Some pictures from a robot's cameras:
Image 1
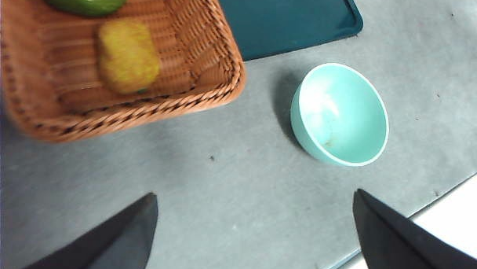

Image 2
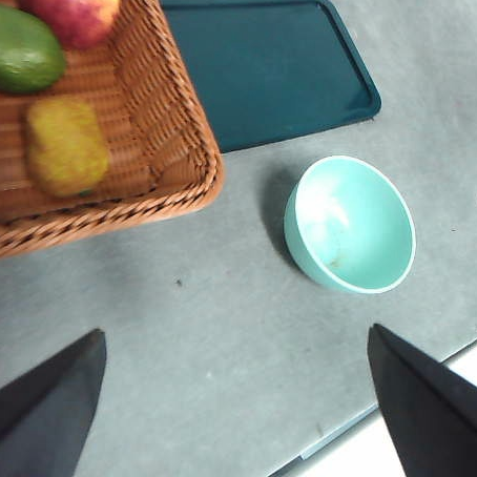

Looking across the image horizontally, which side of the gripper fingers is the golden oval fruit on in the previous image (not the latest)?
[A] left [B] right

[A]

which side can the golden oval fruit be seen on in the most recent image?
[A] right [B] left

[B]

